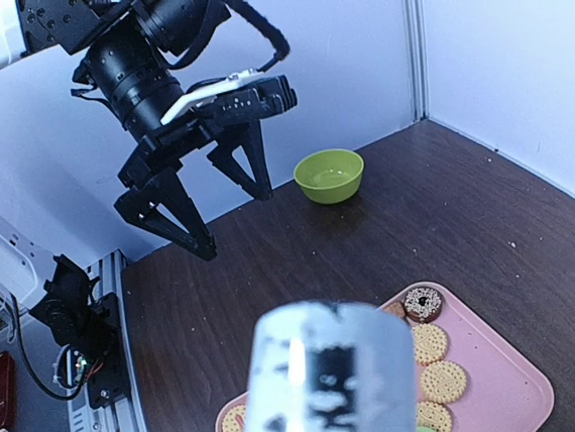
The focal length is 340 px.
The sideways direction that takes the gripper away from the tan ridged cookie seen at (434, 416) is left.
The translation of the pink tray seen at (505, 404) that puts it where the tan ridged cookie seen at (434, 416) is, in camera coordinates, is 8 centimetres left, 0 centimetres down and 0 centimetres forward.
